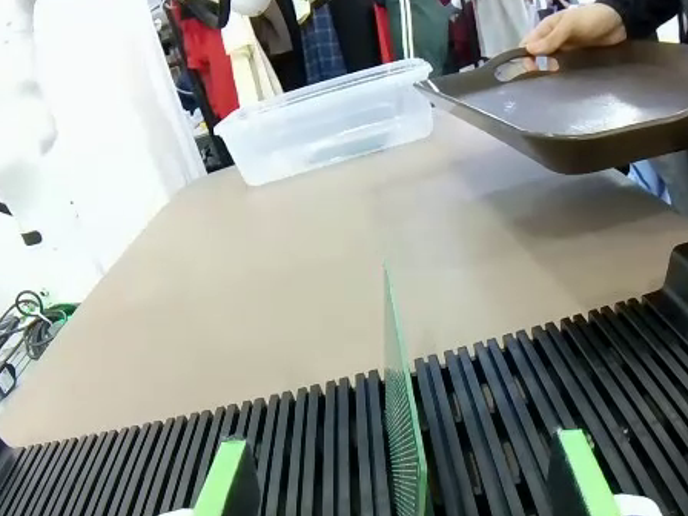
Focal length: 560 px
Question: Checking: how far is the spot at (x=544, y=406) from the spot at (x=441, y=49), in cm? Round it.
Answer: About 182 cm

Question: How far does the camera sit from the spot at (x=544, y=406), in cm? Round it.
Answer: About 22 cm

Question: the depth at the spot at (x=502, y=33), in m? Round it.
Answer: About 2.96 m

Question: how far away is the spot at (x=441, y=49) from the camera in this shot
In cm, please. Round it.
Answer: About 184 cm

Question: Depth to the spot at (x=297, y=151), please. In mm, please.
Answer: About 794 mm

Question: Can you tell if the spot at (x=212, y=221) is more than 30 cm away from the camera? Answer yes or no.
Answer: Yes

